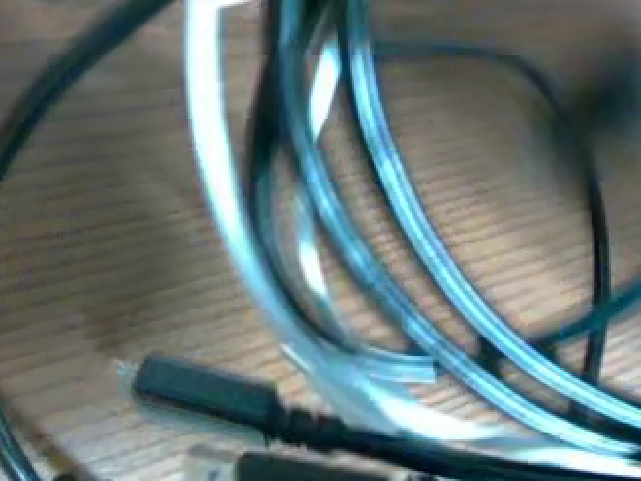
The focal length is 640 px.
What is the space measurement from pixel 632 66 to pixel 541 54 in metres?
0.052

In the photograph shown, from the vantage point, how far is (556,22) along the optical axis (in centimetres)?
25.5

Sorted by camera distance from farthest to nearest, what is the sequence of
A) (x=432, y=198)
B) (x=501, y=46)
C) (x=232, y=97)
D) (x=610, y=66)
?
(x=610, y=66)
(x=501, y=46)
(x=432, y=198)
(x=232, y=97)

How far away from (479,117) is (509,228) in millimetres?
39

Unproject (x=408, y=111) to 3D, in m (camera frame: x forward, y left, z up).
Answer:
(0.210, -0.027, 0.040)

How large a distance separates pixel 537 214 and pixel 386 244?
0.071 m

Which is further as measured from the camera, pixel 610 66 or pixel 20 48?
pixel 610 66

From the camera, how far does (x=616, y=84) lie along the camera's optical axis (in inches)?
10.55

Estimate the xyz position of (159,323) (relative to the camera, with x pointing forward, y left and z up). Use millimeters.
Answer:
(158, 41, -21)

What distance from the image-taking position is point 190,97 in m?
0.168

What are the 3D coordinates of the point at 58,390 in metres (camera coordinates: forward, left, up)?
(0.143, 0.061, -0.035)

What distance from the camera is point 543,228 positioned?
9.25 inches

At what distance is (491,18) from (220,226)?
131 mm

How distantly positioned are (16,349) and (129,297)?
0.029 meters

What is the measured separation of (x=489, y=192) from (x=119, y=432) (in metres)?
0.143

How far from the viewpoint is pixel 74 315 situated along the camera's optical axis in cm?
14.7

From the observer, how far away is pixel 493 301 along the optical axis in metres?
0.218

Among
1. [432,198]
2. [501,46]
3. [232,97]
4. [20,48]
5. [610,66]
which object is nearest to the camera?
[20,48]

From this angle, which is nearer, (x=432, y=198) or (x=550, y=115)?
(x=432, y=198)

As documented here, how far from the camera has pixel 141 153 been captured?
0.532 feet

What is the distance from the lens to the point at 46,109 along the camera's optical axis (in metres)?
0.151

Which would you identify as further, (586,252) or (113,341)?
(586,252)

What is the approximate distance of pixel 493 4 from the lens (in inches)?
9.37
